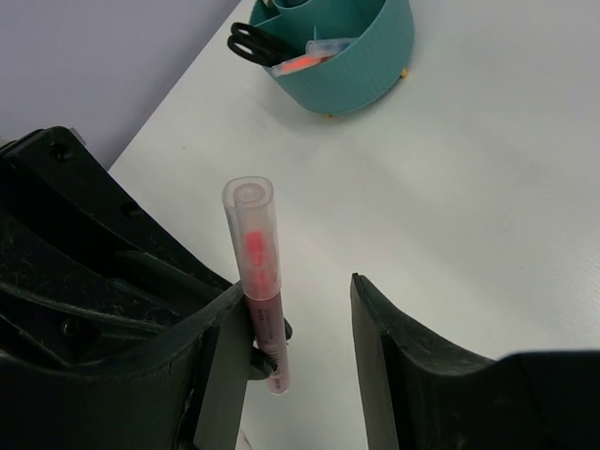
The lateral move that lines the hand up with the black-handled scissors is 52mm left.
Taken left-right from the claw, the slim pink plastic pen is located 12mm left.
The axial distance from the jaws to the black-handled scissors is 269mm.
